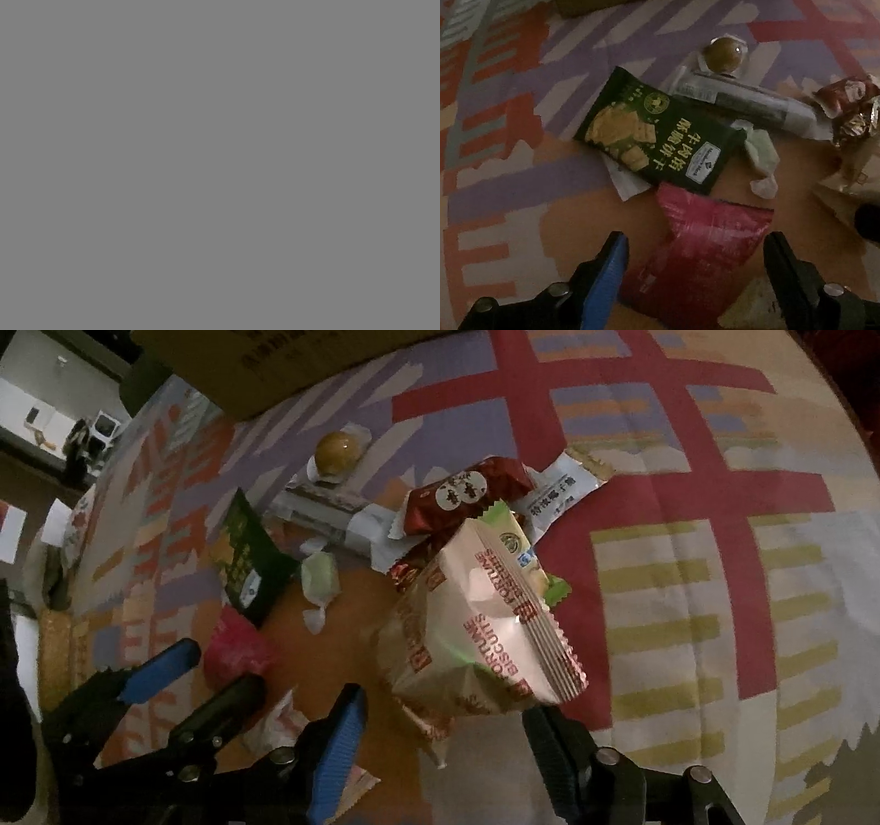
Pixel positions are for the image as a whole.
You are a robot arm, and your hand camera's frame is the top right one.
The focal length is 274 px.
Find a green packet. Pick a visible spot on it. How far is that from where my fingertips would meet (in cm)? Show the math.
Where the fingertips would meet: at (696, 238), depth ≈ 13.1 cm
Green packet: at (655, 141), depth ≈ 13.9 cm
Forward = object depth − fingertip depth = 13.9 − 13.1 = 0.8 cm
Right of the fingertips ≈ -2.1 cm
Down from the fingertips ≈ -4.8 cm
Distance = √(forward² + right² + down²) = √(0.8² + (-2.1)² + (-4.8)²) = 5.3 cm
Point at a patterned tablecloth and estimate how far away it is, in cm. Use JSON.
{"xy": [477, 141], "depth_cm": 15.5}
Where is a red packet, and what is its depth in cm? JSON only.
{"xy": [700, 256], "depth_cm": 11.2}
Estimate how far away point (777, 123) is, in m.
0.160
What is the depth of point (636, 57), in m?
0.185
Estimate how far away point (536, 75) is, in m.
0.176
